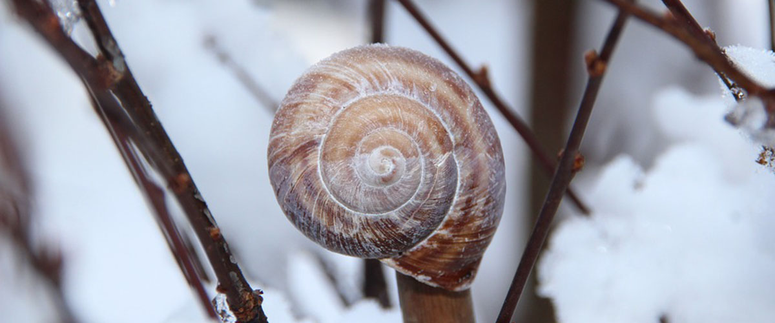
Query: Tell me how far into the scene the spot at pixel (303, 163) sits, measured from the camera. Reply in plain English.
Result: Looks like 5.2 inches.
Query: Tell me how far into the scene the snail shell @ (389, 163) sits, measured from the camera. Reply in plain English.
Result: Looks like 5.2 inches.
Query: Tell me how far into the scene the spot at pixel (422, 207) sits, measured from the camera. Reply in plain English.
Result: Looks like 5.3 inches.
Query: Tell me how far into the scene the spot at pixel (371, 249) sits, measured from the camera. Reply in plain English.
Result: Looks like 5.3 inches.
Query: Tell me how far into the scene the spot at pixel (1, 57) sits, measured from the camera. Reply in plain English.
Result: Looks like 7.6 inches.
Query: distance the spot at pixel (1, 57) and the snail shell @ (389, 163)
Reply in plain English.
Result: approx 4.0 inches
Query: How far is it from the spot at pixel (422, 207) over to the spot at pixel (371, 249)? Reply in plain English.
Result: It's about 0.4 inches.
